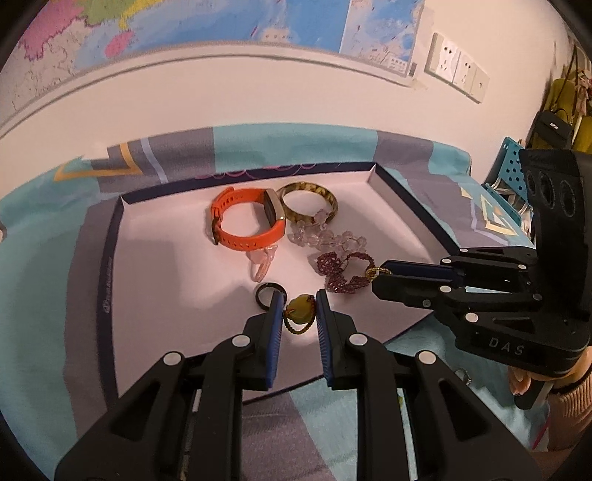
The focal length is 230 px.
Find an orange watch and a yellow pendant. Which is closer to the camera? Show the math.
Orange watch: at (229, 197), depth ≈ 20.4 cm
Yellow pendant: at (300, 309), depth ≈ 11.8 cm
Comparison: 11.8 < 20.4
Closer to the camera: yellow pendant
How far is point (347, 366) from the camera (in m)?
0.069
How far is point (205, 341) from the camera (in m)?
0.128
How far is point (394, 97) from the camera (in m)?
0.304
